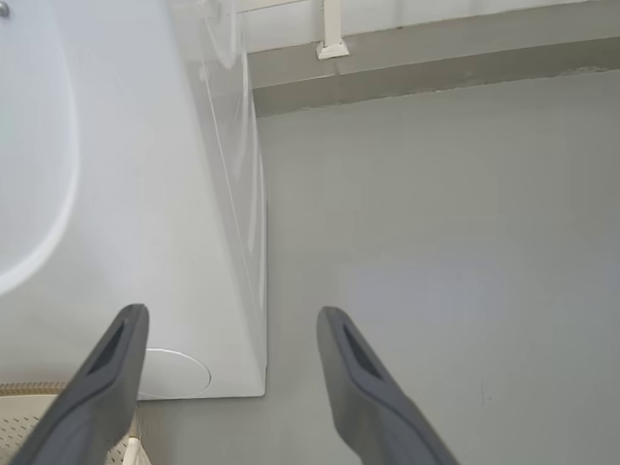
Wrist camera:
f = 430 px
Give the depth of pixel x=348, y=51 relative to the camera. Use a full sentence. Pixel x=348, y=51 lies at roughly 103.6 cm from the camera.
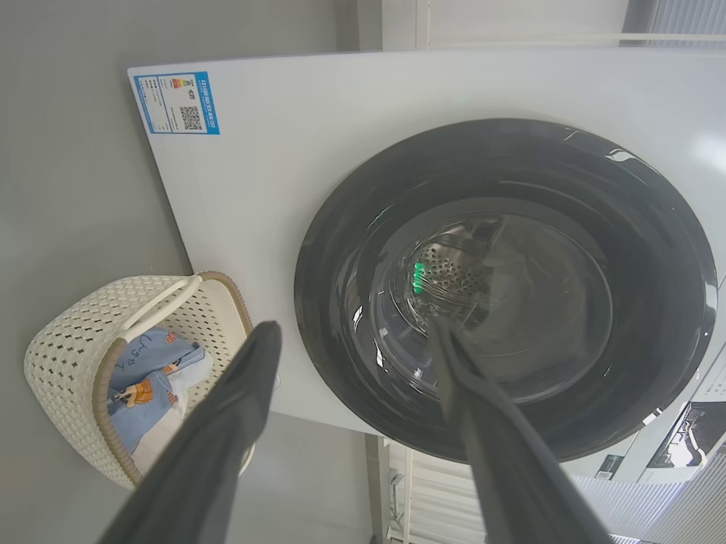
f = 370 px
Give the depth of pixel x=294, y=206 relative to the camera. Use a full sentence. Pixel x=294, y=206 lies at roughly 44.4 cm from the camera.
